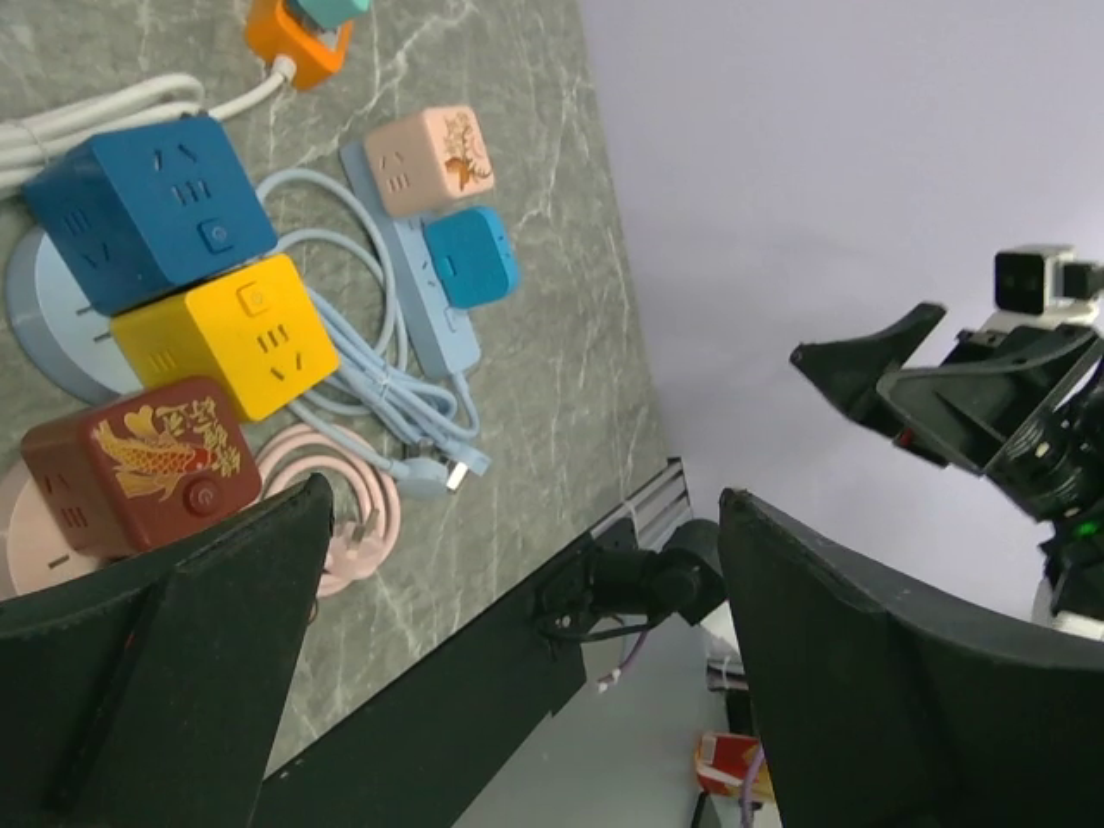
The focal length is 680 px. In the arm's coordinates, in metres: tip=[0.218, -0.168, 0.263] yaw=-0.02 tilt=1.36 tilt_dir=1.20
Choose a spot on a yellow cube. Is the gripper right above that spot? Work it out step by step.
Yellow cube: pixel (247, 328)
Spot straight below the gripper: (107, 536)
Error right in the picture ≈ 0.030 m
Error up in the picture ≈ 0.090 m
Picture right, in the arm's axes = (cos(yaw), sin(yaw)) = (cos(-0.02), sin(-0.02)) = (1.000, -0.020)
Picture up, in the arm's axes = (-sin(yaw), cos(yaw)) = (0.020, 1.000)
Move = error right × picture right + error up × picture up = 0.030 × (1.000, -0.020) + 0.090 × (0.020, 1.000) = (0.032, 0.089) m
New position = tip + move = (0.218, -0.168) + (0.032, 0.089) = (0.250, -0.079) m
Distance to move = √(0.032² + 0.089²) = 0.095 m
Lined up (within 0.02 m)? 0.095 ≥ 0.02, so no
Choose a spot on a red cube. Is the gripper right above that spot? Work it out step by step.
Red cube: pixel (144, 470)
Spot straight below the gripper: (107, 536)
Error right in the picture ≈ 0.000 m
Error up in the picture ≈ 0.023 m
Picture right, in the arm's axes = (cos(yaw), sin(yaw)) = (cos(-0.02), sin(-0.02)) = (1.000, -0.020)
Picture up, in the arm's axes = (-sin(yaw), cos(yaw)) = (0.020, 1.000)
Move = error right × picture right + error up × picture up = 0.000 × (1.000, -0.020) + 0.023 × (0.020, 1.000) = (0.000, 0.023) m
New position = tip + move = (0.218, -0.168) + (0.000, 0.023) = (0.218, -0.145) m
Distance to move = √(0.000² + 0.023²) = 0.023 m
Lined up (within 0.02 m)? 0.023 ≥ 0.02, so no
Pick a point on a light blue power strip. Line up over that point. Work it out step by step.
Light blue power strip: pixel (442, 335)
Spot straight below the gripper: (107, 536)
Error right in the picture ≈ 0.215 m
Error up in the picture ≈ 0.167 m
Picture right, in the arm's axes = (cos(yaw), sin(yaw)) = (cos(-0.02), sin(-0.02)) = (1.000, -0.020)
Picture up, in the arm's axes = (-sin(yaw), cos(yaw)) = (0.020, 1.000)
Move = error right × picture right + error up × picture up = 0.215 × (1.000, -0.020) + 0.167 × (0.020, 1.000) = (0.218, 0.163) m
New position = tip + move = (0.218, -0.168) + (0.218, 0.163) = (0.436, -0.005) m
Distance to move = √(0.218² + 0.163²) = 0.272 m
Lined up before moving (within 0.02 m)? 0.272 ≥ 0.02, so no
